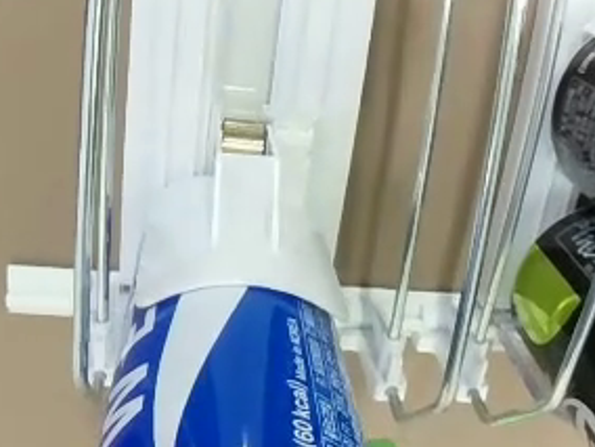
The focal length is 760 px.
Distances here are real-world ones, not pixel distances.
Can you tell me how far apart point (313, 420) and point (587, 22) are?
15.1 centimetres

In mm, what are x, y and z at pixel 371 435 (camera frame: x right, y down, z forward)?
(28, 77, 270)

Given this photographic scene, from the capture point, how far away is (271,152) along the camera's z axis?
0.676ft

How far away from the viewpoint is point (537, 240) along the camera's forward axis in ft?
0.760

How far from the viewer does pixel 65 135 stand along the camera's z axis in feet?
0.696

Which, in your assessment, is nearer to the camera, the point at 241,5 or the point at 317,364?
the point at 317,364

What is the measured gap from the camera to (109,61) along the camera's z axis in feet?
0.660

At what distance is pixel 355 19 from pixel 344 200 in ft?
0.171

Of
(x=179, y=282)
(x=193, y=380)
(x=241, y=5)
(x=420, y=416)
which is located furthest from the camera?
(x=420, y=416)

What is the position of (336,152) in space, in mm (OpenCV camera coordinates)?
(11, -20, 216)

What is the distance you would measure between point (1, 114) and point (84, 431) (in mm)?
119

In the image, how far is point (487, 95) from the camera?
219 millimetres

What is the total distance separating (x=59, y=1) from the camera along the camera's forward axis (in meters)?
0.196

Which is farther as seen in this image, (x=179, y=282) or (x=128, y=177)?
(x=128, y=177)

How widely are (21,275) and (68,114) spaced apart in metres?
0.055

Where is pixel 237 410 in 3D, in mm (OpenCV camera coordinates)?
(-9, 30, 118)

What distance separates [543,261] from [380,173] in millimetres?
57

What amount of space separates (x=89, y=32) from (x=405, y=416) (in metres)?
0.162

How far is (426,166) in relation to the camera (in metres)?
0.221

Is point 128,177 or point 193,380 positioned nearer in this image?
point 193,380

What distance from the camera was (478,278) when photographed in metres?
0.235

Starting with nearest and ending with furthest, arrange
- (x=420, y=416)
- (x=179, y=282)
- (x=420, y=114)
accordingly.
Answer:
(x=179, y=282)
(x=420, y=114)
(x=420, y=416)

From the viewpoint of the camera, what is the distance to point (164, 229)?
19.0cm
